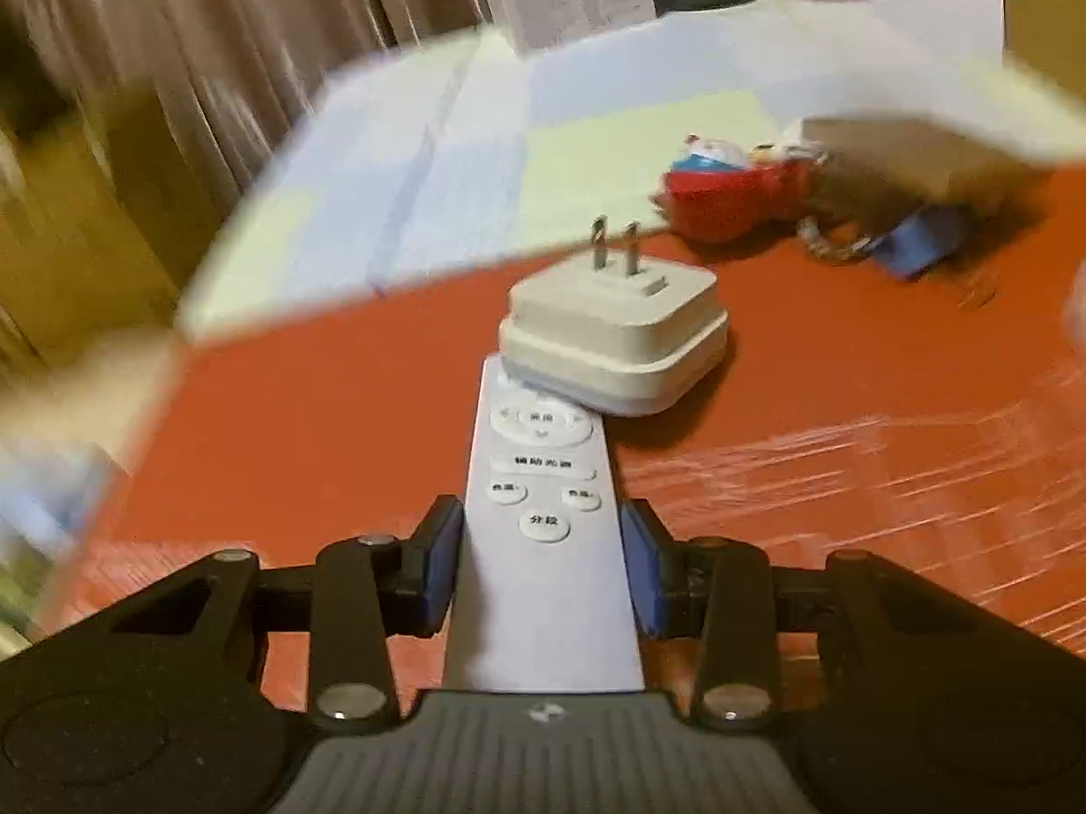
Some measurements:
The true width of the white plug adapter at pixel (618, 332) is 6.6 centimeters.
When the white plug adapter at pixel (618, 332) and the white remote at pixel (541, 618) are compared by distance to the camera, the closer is the white remote.
